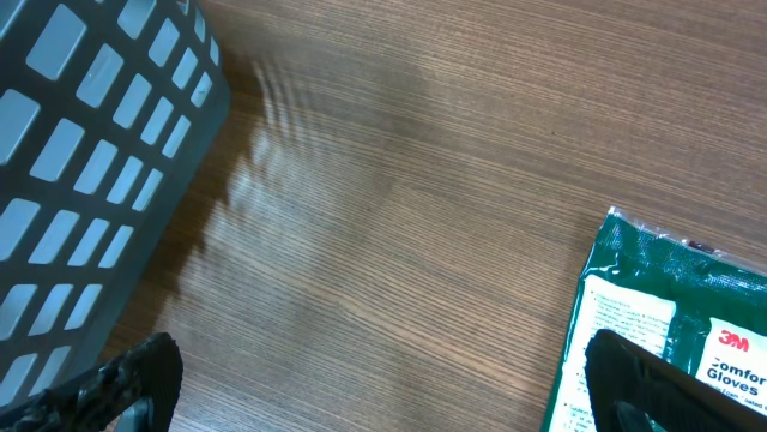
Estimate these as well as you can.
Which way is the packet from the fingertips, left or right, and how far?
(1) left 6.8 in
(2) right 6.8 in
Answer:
2
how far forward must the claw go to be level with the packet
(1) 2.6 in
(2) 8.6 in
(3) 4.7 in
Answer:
3
